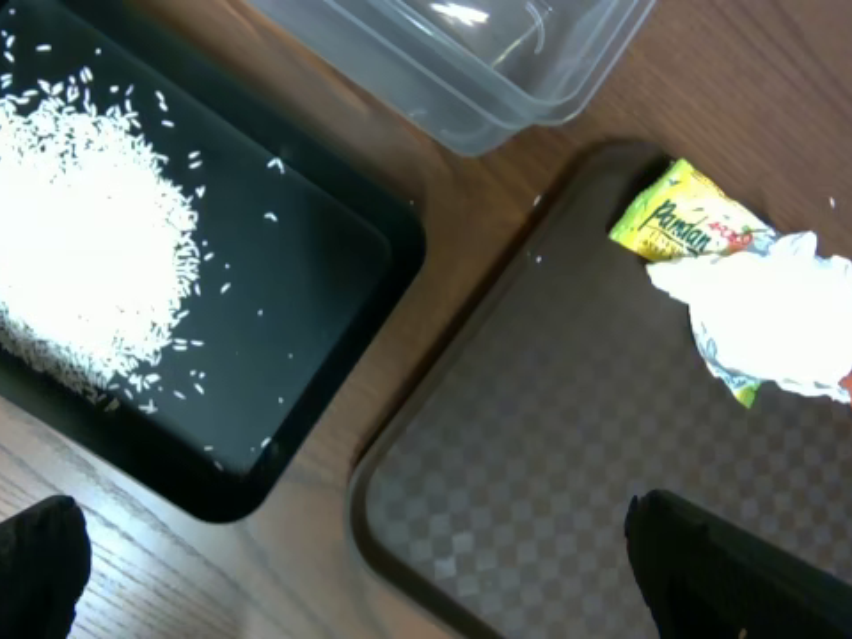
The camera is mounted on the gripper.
Does the end effector need a leftward or rightward shift to align with the black tray at x=320, y=267? Answer: left
Tell me how far the end effector's fingertips are from the brown tray at x=568, y=414. Measure in m. No need to be exact. Just the number. Answer: 0.28
Is the gripper going to be short of the black tray at x=320, y=267 even after moving 0.1 meters in the direction it points? True or false? Answer: true
